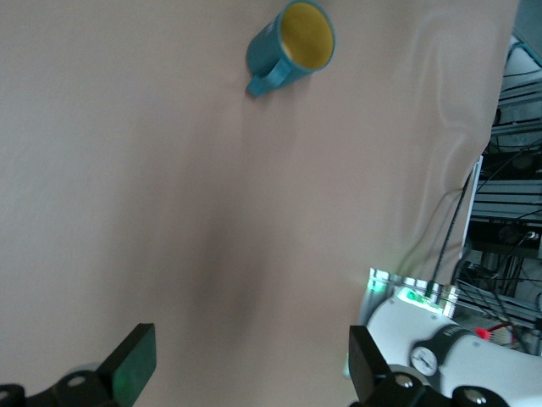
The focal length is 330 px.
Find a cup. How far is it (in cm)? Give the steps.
Pixel: (294, 47)
Edges: (246, 62), (331, 24)
Span in pixels = sqrt((331 - 246)^2 + (62 - 24)^2) = 93 px
Physical span: about 11.5 cm
Distance = focal length * physical span / span in pixels = 330 * 11.5 / 93 = 40.8 cm
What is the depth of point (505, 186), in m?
1.34
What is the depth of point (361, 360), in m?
0.13
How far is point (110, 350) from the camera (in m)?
0.39
